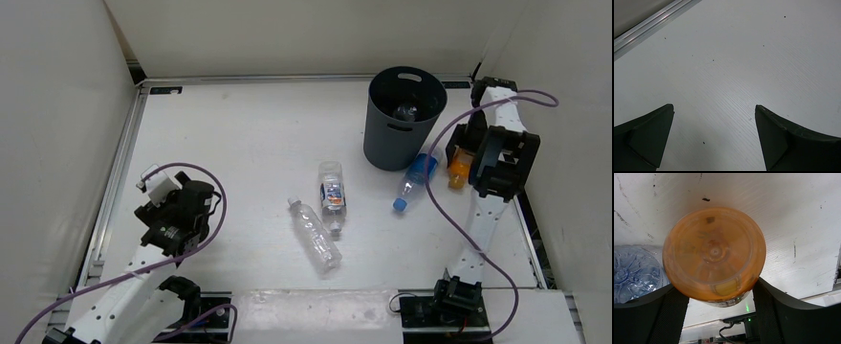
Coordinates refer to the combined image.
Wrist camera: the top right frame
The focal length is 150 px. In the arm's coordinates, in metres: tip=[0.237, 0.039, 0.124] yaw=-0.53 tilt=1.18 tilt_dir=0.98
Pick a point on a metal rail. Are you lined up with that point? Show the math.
Metal rail: pixel (647, 28)
Spot straight below the gripper: (706, 119)
Offset right in the image ~ -0.135 m
Offset up in the image ~ 0.197 m
Image right, in the arm's axes = (cos(yaw), sin(yaw)) = (cos(-0.53), sin(-0.53)) = (0.863, -0.506)
Image up, in the arm's axes = (-sin(yaw), cos(yaw)) = (0.506, 0.863)
Move = offset right * image right + offset up * image up = -0.135 * (0.863, -0.506) + 0.197 * (0.506, 0.863) = (-0.017, 0.238) m
Target = tip + move = (0.237, 0.039) + (-0.017, 0.238) = (0.220, 0.277) m
Distance to move = sqrt((-0.017)**2 + 0.238**2) = 0.239 m
Lined up (within 0.02 m)? 0.239 >= 0.02, so no
